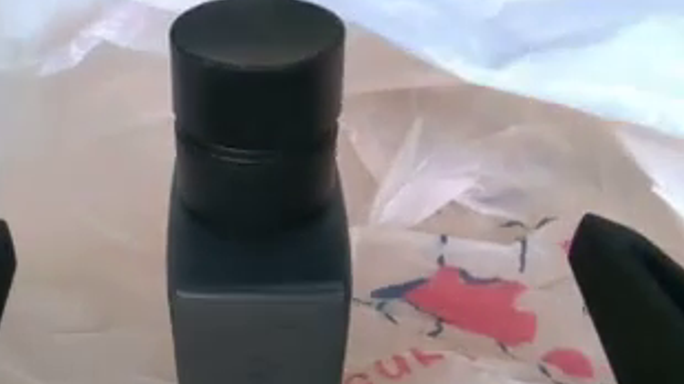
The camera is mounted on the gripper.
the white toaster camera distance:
not in view
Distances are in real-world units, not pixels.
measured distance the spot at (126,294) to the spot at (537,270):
150 millimeters
